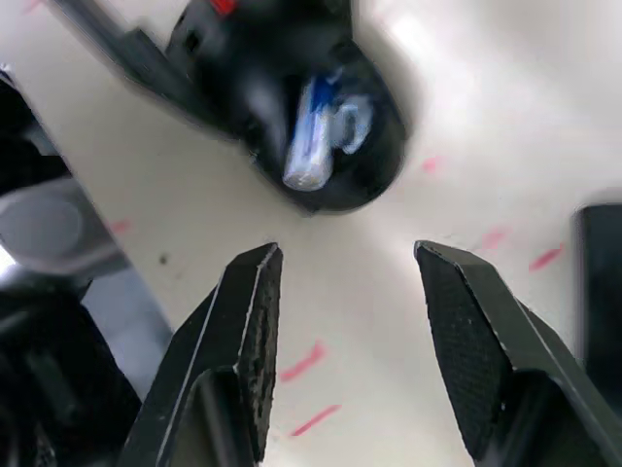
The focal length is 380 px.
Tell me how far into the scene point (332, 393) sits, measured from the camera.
6 inches
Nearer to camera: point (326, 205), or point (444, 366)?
point (444, 366)
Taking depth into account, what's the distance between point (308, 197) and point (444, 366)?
3 inches
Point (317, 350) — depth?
6 inches
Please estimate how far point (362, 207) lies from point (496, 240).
2 inches
